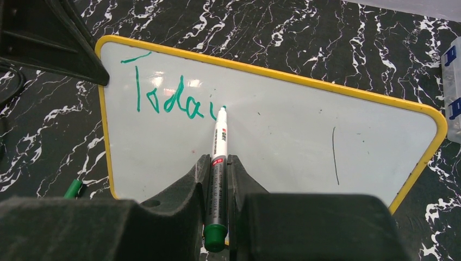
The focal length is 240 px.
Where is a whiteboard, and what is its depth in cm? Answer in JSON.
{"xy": [325, 138], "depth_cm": 19.0}
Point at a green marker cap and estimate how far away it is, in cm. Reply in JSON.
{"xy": [215, 231], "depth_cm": 9.4}
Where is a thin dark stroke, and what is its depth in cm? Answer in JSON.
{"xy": [335, 127], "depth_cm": 18.5}
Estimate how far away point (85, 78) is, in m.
0.216
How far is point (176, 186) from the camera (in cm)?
9.3
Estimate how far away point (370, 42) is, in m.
0.471
